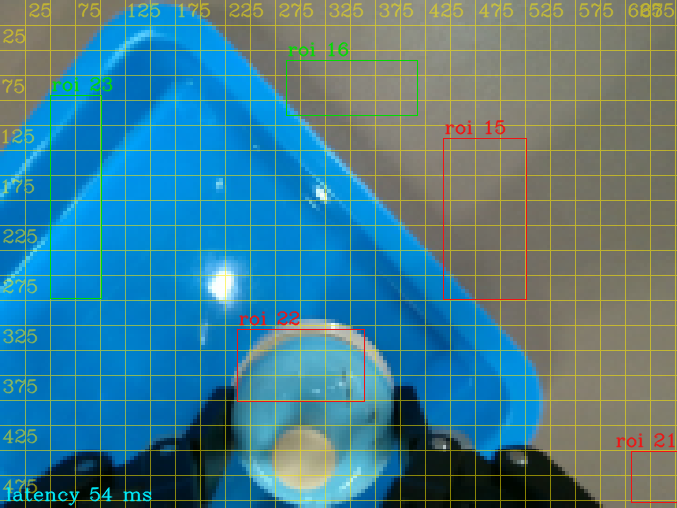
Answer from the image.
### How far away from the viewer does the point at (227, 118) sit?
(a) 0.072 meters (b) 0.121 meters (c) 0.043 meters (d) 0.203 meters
d

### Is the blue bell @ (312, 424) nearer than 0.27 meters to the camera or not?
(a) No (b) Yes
b

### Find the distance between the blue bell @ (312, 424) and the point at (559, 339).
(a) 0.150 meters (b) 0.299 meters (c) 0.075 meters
a

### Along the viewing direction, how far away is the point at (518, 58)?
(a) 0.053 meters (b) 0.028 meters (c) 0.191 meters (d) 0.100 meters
c

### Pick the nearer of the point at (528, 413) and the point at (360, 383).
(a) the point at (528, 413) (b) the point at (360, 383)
b

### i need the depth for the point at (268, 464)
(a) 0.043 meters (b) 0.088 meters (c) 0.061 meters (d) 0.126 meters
d

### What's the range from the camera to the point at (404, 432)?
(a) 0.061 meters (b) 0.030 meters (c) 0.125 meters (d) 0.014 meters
c

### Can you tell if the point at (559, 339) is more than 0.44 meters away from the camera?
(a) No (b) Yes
a

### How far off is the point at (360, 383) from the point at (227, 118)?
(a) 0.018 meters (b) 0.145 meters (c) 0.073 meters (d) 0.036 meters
b

